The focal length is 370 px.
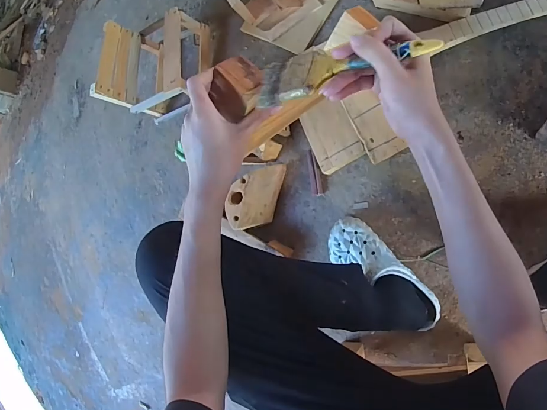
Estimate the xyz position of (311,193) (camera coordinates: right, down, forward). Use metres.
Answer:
(0.084, -0.026, 0.803)

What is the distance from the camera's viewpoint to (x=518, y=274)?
1.038 feet

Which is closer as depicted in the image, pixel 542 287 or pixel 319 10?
pixel 542 287

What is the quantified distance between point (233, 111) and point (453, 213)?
0.943 ft

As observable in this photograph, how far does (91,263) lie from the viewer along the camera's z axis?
46.43 inches

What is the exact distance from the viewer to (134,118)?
108.7 centimetres

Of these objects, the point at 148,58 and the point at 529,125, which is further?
the point at 148,58

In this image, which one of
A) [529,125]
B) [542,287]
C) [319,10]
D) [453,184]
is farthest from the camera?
[319,10]

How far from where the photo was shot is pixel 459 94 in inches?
25.78

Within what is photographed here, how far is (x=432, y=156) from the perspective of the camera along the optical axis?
0.346 metres

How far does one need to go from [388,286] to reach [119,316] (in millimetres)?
934

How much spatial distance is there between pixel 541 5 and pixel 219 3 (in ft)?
2.806

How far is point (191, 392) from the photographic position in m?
0.393

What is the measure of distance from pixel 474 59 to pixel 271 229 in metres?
0.599

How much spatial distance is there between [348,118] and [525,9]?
0.445 metres

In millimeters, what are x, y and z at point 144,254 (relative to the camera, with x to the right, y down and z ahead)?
(-188, 70, 497)

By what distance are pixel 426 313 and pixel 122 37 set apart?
973mm

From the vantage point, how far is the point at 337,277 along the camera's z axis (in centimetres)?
59.3

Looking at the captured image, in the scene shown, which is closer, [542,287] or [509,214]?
[542,287]

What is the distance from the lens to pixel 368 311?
0.591 metres

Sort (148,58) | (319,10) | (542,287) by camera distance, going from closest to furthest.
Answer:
(542,287) < (319,10) < (148,58)

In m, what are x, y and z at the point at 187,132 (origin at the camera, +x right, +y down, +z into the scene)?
(-0.106, -0.084, 0.427)

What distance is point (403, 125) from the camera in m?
0.351
